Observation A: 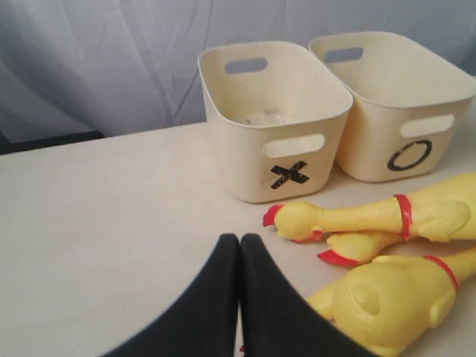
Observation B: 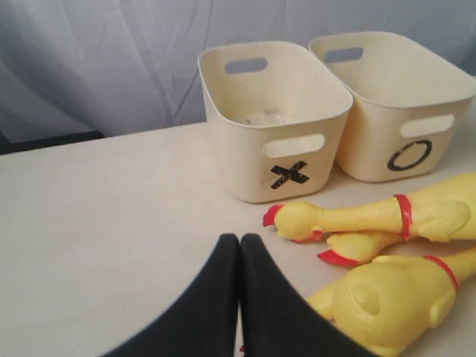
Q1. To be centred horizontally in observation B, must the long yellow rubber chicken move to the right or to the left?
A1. Left

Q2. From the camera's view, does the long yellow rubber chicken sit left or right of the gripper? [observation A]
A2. Right

